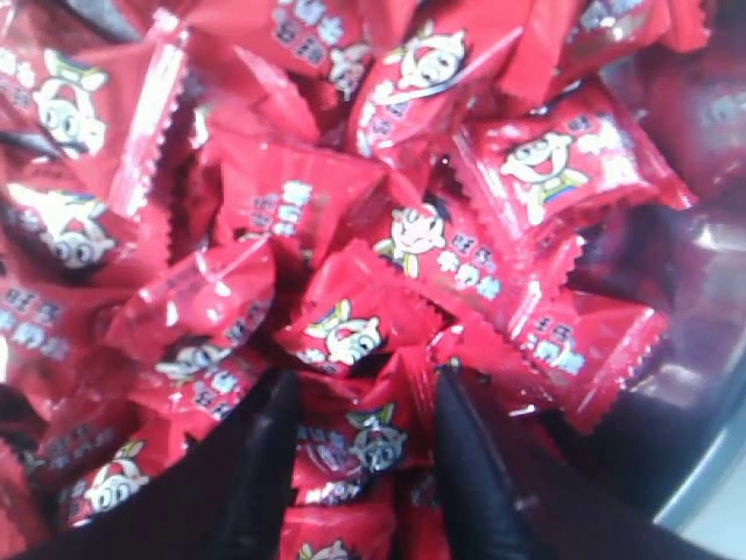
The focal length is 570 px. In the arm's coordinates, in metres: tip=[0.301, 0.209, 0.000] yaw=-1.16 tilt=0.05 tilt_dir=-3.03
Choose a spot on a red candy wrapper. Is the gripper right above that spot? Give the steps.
Red candy wrapper: at (203, 308)
Spot straight below the gripper: (368, 408)
Gap right in the image ≈ -0.031 m
Gap up in the image ≈ 0.027 m
Image right, in the arm's axes = (cos(yaw), sin(yaw)) = (cos(-1.16), sin(-1.16)) = (0.399, -0.917)
Image up, in the arm's axes = (-sin(yaw), cos(yaw)) = (0.917, 0.399)
Move = gap right × image right + gap up × image up = -0.031 × (0.399, -0.917) + 0.027 × (0.917, 0.399) = (0.012, 0.039) m
Target = tip + move = (0.301, 0.209) + (0.012, 0.039) = (0.313, 0.248) m
Distance to move = √(0.012² + 0.039²) = 0.041 m
Lined up (within 0.02 m)? 0.041 ≥ 0.02, so no
